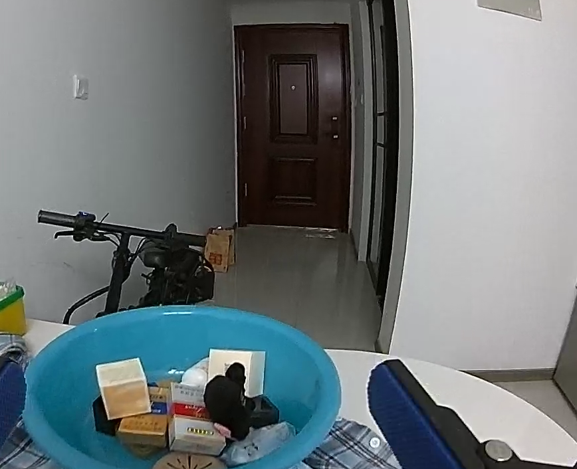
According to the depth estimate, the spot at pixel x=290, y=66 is 4.08 meters from the camera.
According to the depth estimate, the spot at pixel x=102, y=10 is 1.43 meters from the camera.
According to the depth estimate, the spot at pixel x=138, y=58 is 1.84 meters from the camera.
